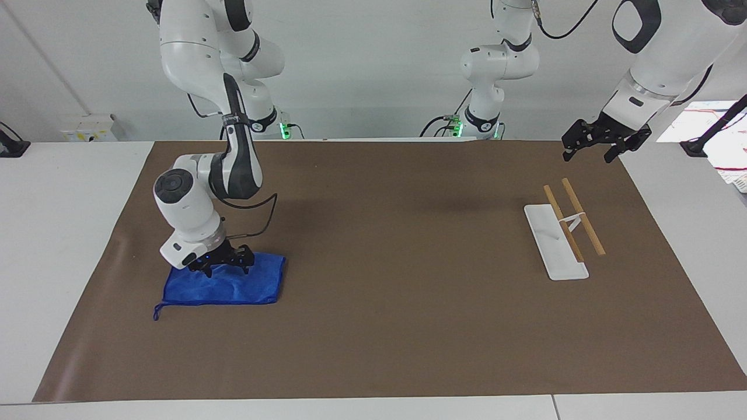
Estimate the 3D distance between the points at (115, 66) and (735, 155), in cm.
341.7
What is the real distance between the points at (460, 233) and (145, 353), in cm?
84.7
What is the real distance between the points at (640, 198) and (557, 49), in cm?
90.5
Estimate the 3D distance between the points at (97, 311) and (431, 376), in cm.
82.0
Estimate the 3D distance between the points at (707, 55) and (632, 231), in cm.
68.0
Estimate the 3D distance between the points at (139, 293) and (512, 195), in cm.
107.8
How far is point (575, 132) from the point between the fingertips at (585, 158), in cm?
10.9
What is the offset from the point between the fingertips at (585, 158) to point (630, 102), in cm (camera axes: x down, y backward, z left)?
-6.4, 19.2, 4.1
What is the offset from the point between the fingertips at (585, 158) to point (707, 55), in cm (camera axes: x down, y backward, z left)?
-10.7, 26.9, -1.1
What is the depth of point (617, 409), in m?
0.780
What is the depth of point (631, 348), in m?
0.856
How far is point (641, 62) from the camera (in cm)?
56.9
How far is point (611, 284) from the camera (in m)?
0.949
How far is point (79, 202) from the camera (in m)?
1.071
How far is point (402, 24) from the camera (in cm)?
154.0
